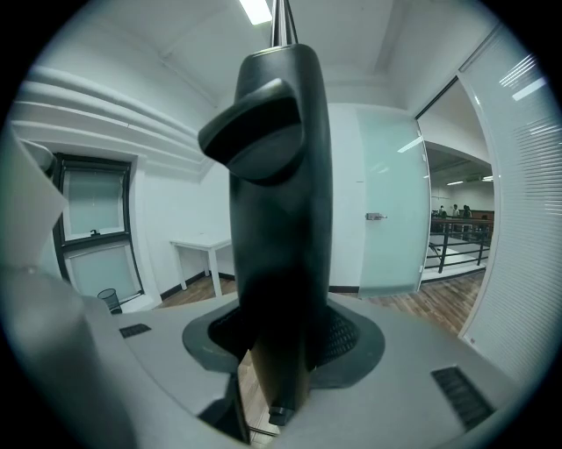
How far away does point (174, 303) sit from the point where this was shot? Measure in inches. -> 48.3 inches.
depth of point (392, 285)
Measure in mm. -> 1338 millimetres.
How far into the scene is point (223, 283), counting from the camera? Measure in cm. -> 185.7 centimetres.
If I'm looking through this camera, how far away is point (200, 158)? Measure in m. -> 1.859 metres.
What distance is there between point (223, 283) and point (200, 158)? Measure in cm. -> 206.4 centimetres.
